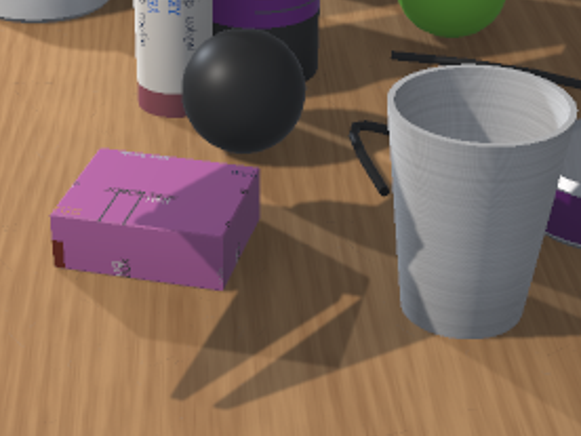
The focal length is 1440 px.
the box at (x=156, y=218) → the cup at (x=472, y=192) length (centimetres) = 16
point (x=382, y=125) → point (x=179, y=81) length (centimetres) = 12
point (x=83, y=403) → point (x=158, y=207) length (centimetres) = 12
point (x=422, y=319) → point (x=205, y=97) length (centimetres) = 18
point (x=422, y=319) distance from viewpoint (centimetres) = 64
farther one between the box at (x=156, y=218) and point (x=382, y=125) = point (x=382, y=125)
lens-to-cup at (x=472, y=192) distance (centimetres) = 59
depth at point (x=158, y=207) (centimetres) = 67
